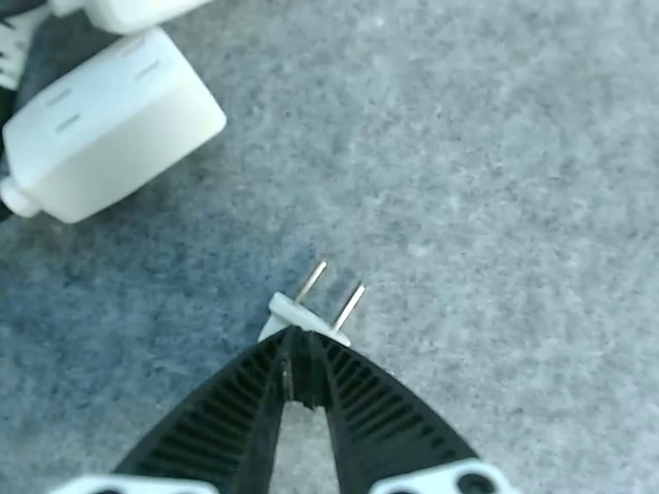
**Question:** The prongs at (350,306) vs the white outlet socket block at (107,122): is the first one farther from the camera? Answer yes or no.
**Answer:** Yes

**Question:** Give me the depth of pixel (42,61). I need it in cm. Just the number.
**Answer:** 13.3

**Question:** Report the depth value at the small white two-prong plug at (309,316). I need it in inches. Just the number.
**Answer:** 5.2

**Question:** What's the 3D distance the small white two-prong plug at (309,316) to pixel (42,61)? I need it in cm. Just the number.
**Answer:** 10.6

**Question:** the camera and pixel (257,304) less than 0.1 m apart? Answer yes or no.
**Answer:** No

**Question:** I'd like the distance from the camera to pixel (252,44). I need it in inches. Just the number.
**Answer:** 5.4

